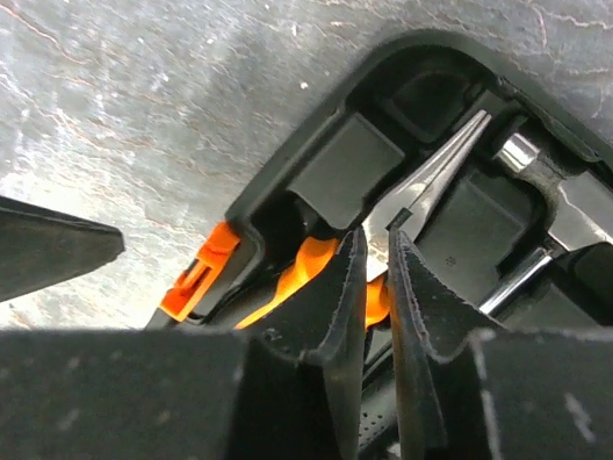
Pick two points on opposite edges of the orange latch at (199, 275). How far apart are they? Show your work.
True size: about 3.8 cm
Opposite edges: (169, 316), (231, 232)
Apparent size = sqrt((231 - 169)^2 + (316 - 232)^2) = 104 px
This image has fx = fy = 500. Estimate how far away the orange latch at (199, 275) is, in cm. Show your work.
Depth = focal length * true size / apparent size = 500 * 3.8 / 104 = 18.3 cm
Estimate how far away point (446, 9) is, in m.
0.182
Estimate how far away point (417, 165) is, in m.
0.174
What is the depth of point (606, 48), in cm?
17.3
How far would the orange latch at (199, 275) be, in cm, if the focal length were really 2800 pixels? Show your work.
Depth = focal length * true size / apparent size = 2800 * 3.8 / 104 = 102.3 cm
